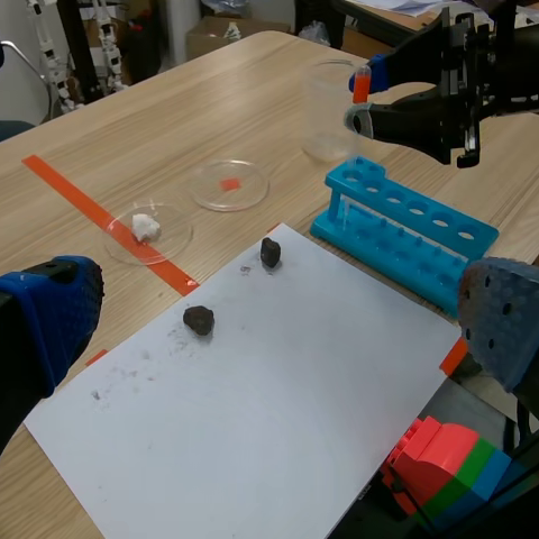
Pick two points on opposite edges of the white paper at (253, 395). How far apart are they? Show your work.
Actual size ≈ 21.3 cm
Endpoints: (181, 298), (342, 516)
Size in the image = √((342 − 181)² + (516 − 298)²) = 271 px
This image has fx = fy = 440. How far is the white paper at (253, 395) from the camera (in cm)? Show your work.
Distance from the camera = focal length × actual size ÷ size in the image = 440 × 21.3 ÷ 271 = 34.6 cm
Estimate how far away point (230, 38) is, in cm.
208.9
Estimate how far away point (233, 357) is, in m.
0.357
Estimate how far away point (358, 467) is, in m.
0.297
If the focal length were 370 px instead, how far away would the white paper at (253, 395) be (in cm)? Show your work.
Distance from the camera = focal length × actual size ÷ size in the image = 370 × 21.3 ÷ 271 = 29.1 cm
